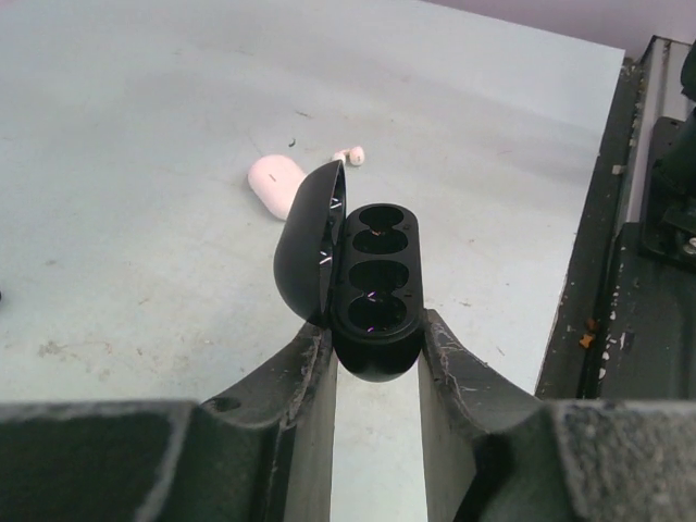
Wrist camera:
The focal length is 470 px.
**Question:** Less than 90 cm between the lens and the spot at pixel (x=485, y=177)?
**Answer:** yes

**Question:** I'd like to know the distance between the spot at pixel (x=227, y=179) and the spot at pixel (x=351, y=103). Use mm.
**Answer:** 154 mm

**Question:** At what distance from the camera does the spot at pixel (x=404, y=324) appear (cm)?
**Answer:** 11.7 cm

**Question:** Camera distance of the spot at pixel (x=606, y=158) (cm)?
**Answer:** 42.8 cm

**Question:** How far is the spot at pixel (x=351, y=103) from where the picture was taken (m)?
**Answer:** 0.464 m

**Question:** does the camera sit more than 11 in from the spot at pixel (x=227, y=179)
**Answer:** yes

